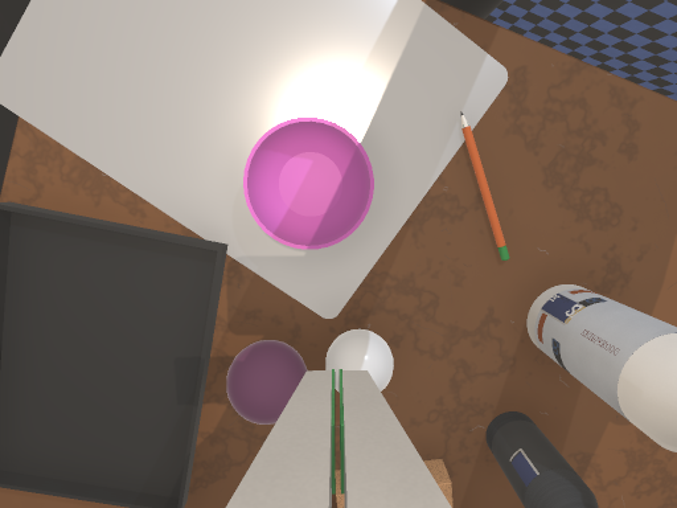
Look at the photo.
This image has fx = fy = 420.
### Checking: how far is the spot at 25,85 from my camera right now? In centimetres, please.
33.3 cm

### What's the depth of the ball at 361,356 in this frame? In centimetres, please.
32.5 cm

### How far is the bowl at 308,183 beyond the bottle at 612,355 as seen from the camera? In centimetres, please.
8.0 cm

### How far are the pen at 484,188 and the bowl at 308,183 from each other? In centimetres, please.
14.6 cm

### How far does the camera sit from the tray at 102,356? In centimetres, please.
37.1 cm

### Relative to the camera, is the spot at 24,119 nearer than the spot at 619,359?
no

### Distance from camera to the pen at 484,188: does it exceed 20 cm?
yes

